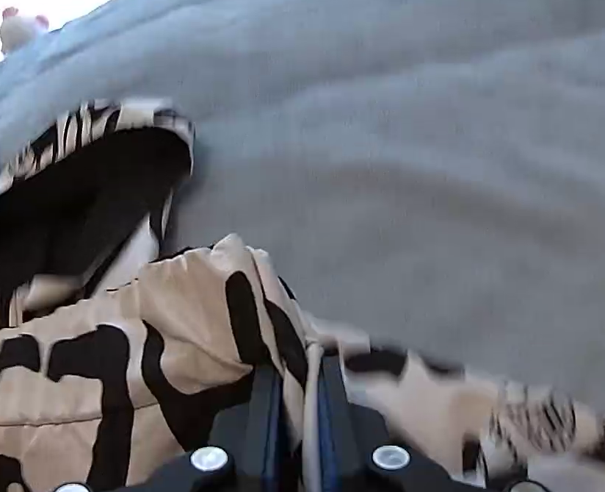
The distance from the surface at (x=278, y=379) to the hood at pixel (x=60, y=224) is 266 mm.
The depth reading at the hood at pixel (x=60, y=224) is 298 mm.
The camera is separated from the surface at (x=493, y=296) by 192 mm.
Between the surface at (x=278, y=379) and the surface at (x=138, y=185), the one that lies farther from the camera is the surface at (x=138, y=185).
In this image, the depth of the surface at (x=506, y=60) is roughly 305 mm.
